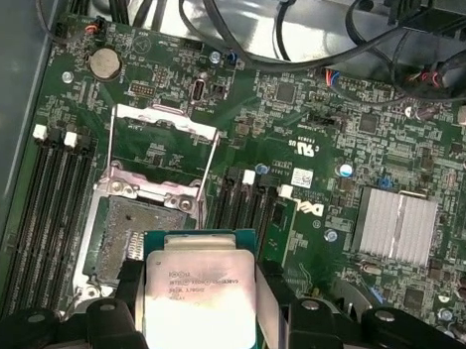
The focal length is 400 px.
Question: Toward the finned heatsink, does the cpu cover at pixel 160,116 need to move up or down in the image?
Answer: down

Question: Horizontal centring check: should the cpu cover at pixel 160,116 move left or right, with the camera held still?
Answer: right

Question: Looking at this image, is the finned heatsink narrow enough for a gripper whose fingers open to 30 mm?
Answer: no

